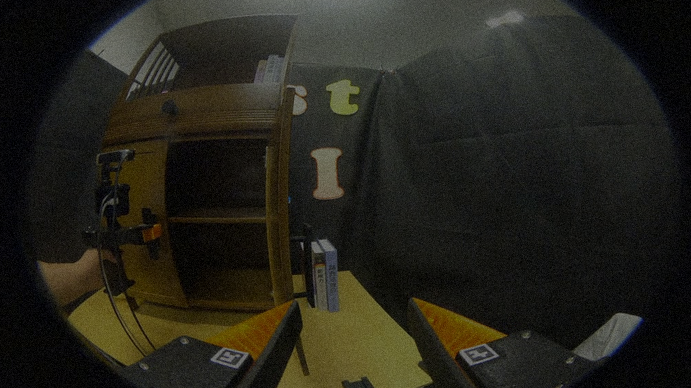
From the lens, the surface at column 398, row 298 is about 85.5cm away.
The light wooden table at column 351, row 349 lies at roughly 43.0cm from the camera.
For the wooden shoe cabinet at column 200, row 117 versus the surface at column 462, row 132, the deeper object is the surface at column 462, row 132.
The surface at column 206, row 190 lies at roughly 73.8cm from the camera.
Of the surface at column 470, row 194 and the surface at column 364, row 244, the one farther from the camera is the surface at column 364, row 244.
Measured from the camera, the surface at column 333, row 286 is 64.6cm away.
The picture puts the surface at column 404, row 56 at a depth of 133.9cm.
